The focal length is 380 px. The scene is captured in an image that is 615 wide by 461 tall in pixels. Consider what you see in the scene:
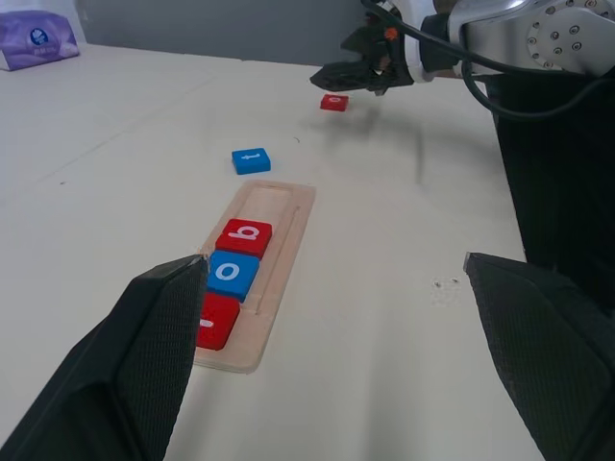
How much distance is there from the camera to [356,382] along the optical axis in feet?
0.590

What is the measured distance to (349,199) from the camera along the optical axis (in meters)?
0.309

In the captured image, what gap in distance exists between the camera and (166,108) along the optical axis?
0.460 meters

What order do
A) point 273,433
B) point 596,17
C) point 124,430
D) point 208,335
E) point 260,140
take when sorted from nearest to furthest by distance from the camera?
1. point 124,430
2. point 273,433
3. point 208,335
4. point 596,17
5. point 260,140

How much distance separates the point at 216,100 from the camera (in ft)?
1.596

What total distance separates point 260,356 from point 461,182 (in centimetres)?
24.0

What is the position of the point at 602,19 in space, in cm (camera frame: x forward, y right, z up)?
(24.9, 19.5, 14.1)

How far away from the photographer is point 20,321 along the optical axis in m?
0.202

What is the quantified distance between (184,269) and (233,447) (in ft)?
0.341

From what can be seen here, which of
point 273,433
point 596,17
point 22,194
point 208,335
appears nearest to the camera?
point 273,433

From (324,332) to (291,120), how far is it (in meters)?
0.301

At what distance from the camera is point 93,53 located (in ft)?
2.224

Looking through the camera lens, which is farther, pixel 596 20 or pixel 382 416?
pixel 596 20

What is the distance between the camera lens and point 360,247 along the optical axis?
261mm

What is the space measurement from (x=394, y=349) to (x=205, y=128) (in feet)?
1.056

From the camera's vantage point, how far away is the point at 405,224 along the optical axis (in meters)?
0.282

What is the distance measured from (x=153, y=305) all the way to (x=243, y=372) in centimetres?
12.3

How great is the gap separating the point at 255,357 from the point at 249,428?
0.034 meters

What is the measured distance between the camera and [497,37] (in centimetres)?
28.5

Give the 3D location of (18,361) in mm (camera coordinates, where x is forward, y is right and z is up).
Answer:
(183, -141, -63)

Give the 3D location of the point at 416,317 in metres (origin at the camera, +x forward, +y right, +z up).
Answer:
(0.212, 0.061, -0.048)

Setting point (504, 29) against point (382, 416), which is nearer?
point (382, 416)

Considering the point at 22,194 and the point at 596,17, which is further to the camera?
the point at 22,194
